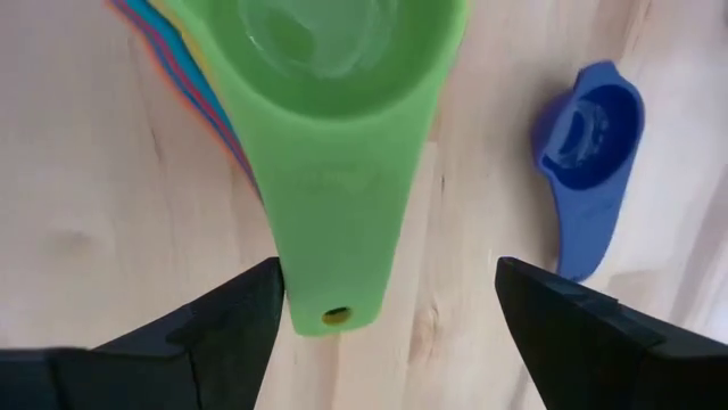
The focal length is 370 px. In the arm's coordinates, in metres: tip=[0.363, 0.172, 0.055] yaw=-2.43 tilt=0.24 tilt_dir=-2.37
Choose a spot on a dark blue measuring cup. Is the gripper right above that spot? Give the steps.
Dark blue measuring cup: pixel (587, 132)
Spot straight below the gripper: (349, 197)
Error right in the image: about 0.122 m
Error up in the image: about 0.028 m
Image right, in the arm's axes = (cos(yaw), sin(yaw)) = (cos(-2.43), sin(-2.43)) = (-0.757, -0.653)
Image up, in the arm's axes = (-sin(yaw), cos(yaw)) = (0.653, -0.757)
Move = error right * image right + error up * image up = 0.122 * (-0.757, -0.653) + 0.028 * (0.653, -0.757) = (-0.074, -0.101) m
Goal = tip + move = (0.363, 0.172) + (-0.074, -0.101) = (0.289, 0.071) m
Length of the move = sqrt((-0.074)^2 + (-0.101)^2) = 0.125 m
Lined up (within 0.02 m)? 0.125 >= 0.02, so no
